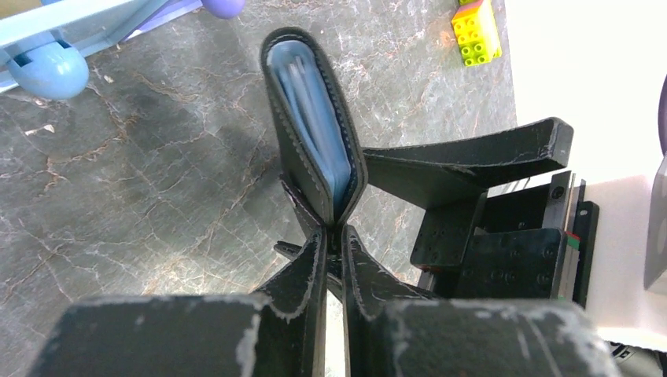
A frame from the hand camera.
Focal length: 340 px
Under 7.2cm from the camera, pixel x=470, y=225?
No.
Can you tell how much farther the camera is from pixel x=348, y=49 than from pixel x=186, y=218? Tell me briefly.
Roughly 9.0cm farther from the camera.
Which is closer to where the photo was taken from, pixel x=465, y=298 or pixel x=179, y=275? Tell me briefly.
Pixel x=465, y=298, it seems.
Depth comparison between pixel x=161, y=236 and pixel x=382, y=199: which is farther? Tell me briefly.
Pixel x=382, y=199 is farther.
